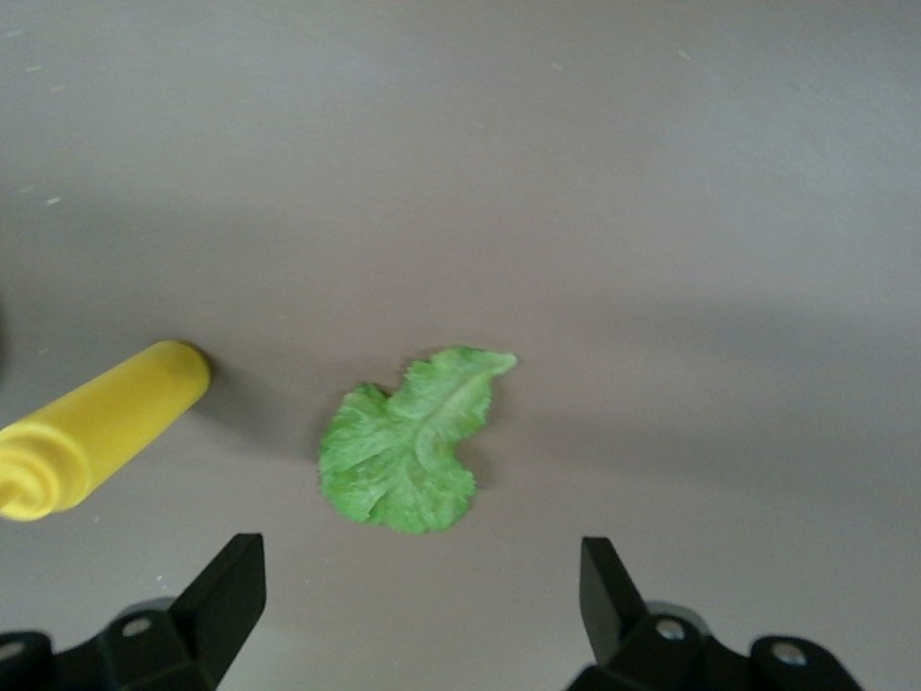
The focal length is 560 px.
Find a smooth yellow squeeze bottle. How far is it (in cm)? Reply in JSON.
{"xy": [94, 426], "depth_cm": 27.7}
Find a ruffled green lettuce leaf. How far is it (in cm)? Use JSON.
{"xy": [407, 442], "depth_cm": 38.5}
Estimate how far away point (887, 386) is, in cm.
37.2
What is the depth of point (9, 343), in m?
0.392
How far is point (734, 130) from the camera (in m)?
0.328
